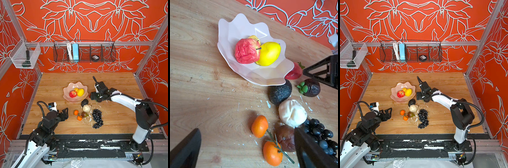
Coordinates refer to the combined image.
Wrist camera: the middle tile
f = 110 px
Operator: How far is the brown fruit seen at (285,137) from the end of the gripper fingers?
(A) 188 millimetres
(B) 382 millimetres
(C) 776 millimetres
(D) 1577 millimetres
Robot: A
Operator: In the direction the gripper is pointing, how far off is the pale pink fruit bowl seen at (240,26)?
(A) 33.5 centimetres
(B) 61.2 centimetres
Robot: A
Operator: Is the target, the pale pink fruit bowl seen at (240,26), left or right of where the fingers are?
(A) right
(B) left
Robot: B
